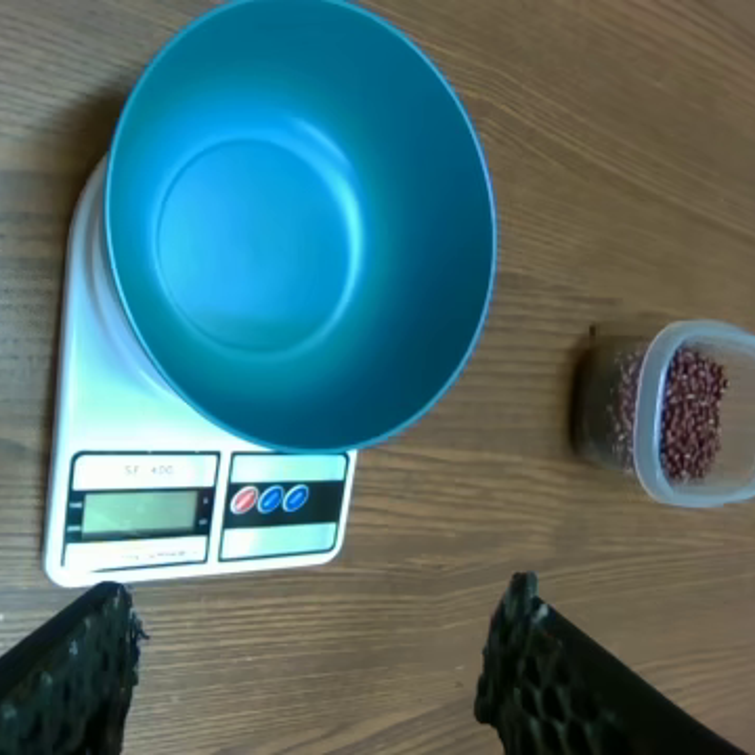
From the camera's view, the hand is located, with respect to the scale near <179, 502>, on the right.
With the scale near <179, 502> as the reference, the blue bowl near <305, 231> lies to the right in the picture.
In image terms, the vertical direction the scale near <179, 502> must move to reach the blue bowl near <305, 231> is up.
